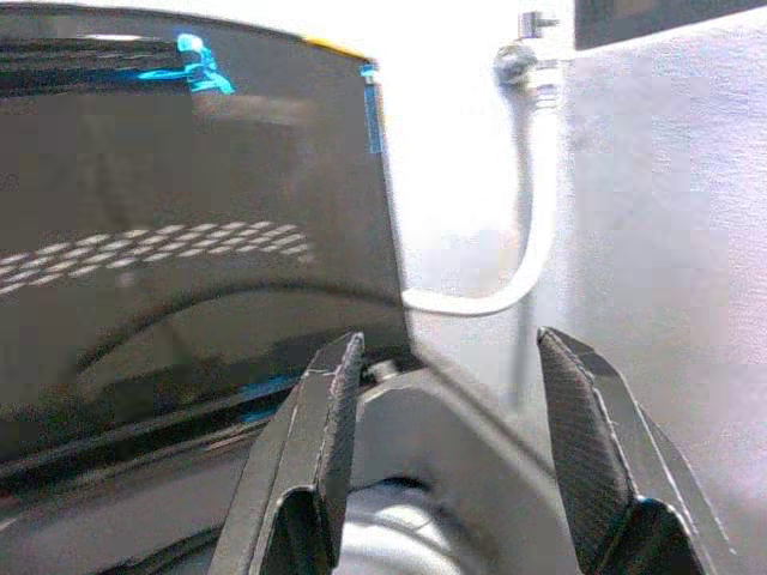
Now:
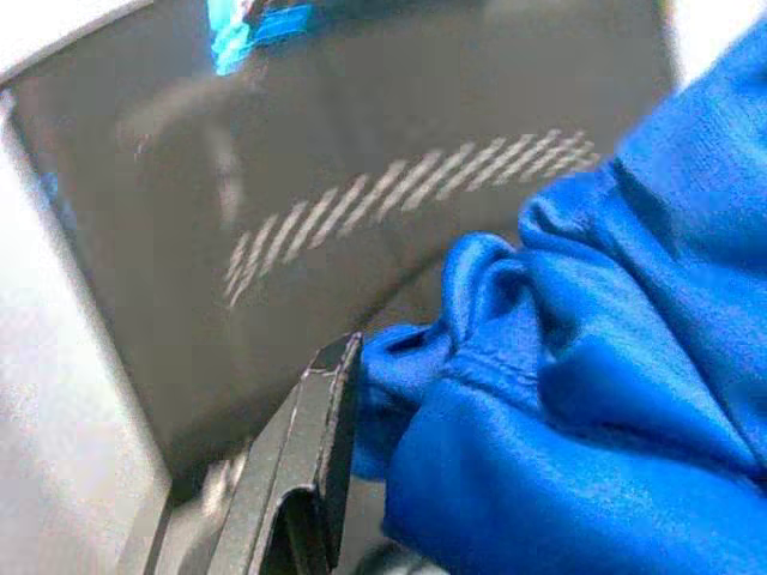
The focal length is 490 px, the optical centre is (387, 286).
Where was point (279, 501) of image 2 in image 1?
on the gripper
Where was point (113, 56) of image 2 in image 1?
out of view
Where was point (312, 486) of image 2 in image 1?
on the gripper
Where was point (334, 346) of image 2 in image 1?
on the gripper
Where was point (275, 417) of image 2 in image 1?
on the gripper
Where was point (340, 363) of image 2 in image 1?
on the gripper
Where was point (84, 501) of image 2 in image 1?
out of view
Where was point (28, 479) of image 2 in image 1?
out of view
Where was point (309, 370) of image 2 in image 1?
on the gripper
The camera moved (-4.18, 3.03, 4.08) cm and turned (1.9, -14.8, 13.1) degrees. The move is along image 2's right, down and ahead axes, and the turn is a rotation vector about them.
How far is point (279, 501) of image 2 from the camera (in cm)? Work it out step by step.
In image 1: it moves with the camera, so can't triangulate
Depth by eye ~ 6.8 cm
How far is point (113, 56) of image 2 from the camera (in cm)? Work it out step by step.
In image 1: out of view, so can't triangulate
Depth by eye ~ 25.4 cm
